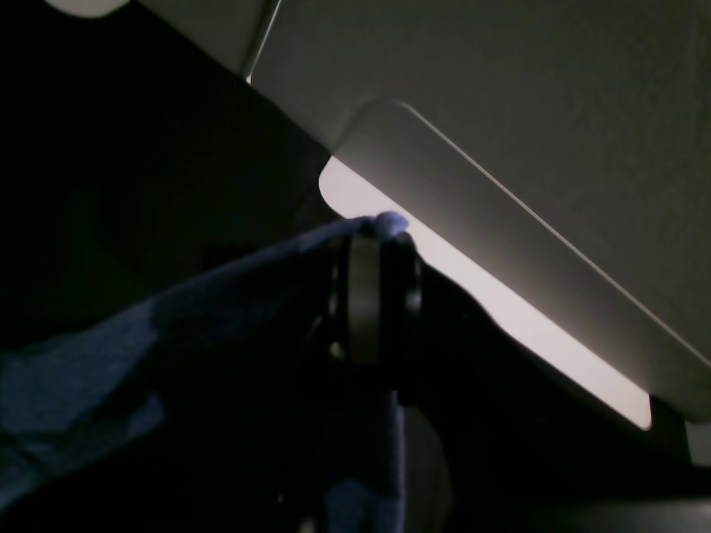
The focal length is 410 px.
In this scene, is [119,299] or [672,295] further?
[672,295]

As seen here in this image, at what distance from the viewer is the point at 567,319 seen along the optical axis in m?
0.469

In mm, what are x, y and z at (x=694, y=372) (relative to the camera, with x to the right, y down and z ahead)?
(405, 127, 458)

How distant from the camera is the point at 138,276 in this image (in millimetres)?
283

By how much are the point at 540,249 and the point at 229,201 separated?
300 mm

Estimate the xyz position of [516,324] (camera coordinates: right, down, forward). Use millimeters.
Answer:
(185, 67, 456)

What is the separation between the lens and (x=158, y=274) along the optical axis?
0.290 m

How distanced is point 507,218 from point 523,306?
131 millimetres

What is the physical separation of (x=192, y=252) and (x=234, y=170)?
0.286ft

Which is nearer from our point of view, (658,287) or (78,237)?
(78,237)

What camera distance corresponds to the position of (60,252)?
266mm

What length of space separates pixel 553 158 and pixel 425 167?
11.3 cm

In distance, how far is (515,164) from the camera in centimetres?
34.2

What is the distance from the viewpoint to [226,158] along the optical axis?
0.356m

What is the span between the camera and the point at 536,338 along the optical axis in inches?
18.22

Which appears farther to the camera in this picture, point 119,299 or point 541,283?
point 541,283

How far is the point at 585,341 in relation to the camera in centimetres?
48.5
